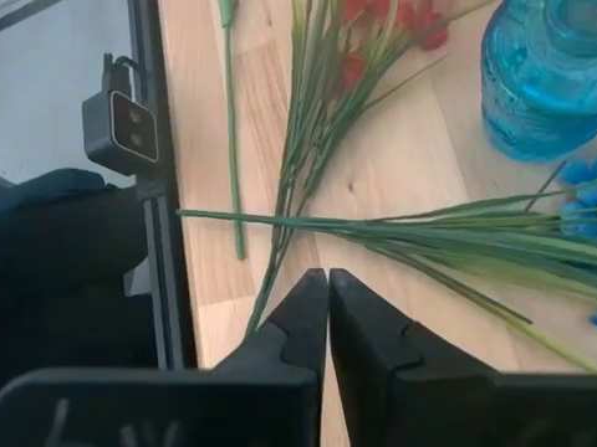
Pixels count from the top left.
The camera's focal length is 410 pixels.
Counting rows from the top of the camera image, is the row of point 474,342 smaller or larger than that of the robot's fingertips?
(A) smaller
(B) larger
B
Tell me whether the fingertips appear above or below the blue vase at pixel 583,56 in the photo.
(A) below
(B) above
A
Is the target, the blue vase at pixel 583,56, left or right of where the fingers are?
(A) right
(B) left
A
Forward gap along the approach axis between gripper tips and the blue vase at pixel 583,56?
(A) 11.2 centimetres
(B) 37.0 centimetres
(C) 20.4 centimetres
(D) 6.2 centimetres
D
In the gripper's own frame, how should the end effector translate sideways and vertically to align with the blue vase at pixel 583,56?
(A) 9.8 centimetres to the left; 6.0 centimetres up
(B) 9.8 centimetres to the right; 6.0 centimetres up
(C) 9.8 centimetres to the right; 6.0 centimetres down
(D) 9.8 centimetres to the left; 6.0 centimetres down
B
